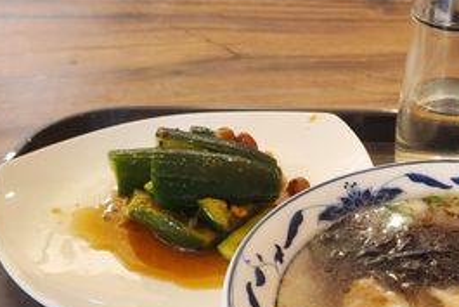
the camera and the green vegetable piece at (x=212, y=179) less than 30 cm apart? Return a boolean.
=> false
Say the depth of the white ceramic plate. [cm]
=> 65.2 cm
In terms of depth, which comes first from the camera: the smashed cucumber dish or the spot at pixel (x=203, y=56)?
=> the smashed cucumber dish
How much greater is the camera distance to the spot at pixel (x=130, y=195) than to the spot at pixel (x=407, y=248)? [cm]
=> 9.8 cm
